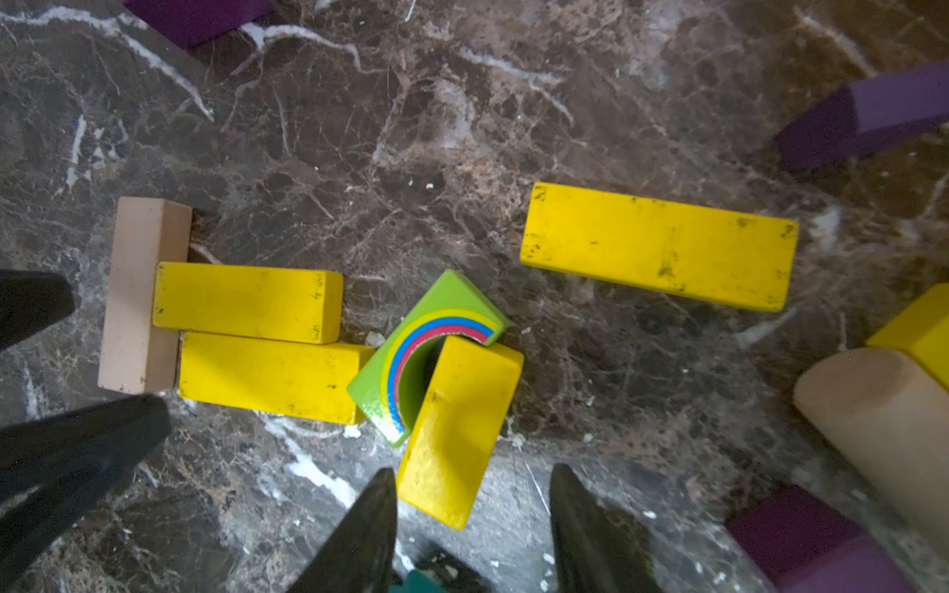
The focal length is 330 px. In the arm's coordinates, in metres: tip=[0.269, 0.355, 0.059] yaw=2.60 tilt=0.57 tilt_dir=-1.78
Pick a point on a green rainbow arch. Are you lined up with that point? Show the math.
Green rainbow arch: pixel (426, 317)
Where the gripper would land: (486, 453)
Gap right in the picture ≈ -0.022 m
Gap up in the picture ≈ 0.044 m
Picture right, in the arm's axes = (cos(yaw), sin(yaw)) = (cos(2.60), sin(2.60)) = (-0.857, 0.516)
Picture up, in the arm's axes = (-sin(yaw), cos(yaw)) = (-0.516, -0.857)
Move = gap right × picture right + gap up × picture up = -0.022 × (-0.857, 0.516) + 0.044 × (-0.516, -0.857) = (-0.004, -0.049) m
Goal = tip + move = (0.269, 0.355) + (-0.004, -0.049) = (0.265, 0.306) m
Length of the move = √((-0.004)² + (-0.049)²) = 0.049 m
Lined up (within 0.02 m)? 0.049 ≥ 0.02, so no
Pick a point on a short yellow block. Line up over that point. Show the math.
Short yellow block: pixel (460, 426)
Where the gripper would land: (486, 453)
Gap right in the picture ≈ -0.008 m
Gap up in the picture ≈ 0.008 m
Picture right, in the arm's axes = (cos(yaw), sin(yaw)) = (cos(2.60), sin(2.60)) = (-0.857, 0.516)
Picture up, in the arm's axes = (-sin(yaw), cos(yaw)) = (-0.516, -0.857)
Move = gap right × picture right + gap up × picture up = -0.008 × (-0.857, 0.516) + 0.008 × (-0.516, -0.857) = (0.003, -0.011) m
Goal = tip + move = (0.269, 0.355) + (0.003, -0.011) = (0.272, 0.344) m
Length of the move = √(0.003² + (-0.011)²) = 0.011 m
Lined up already (within 0.02 m)? 0.011 < 0.02, so yes
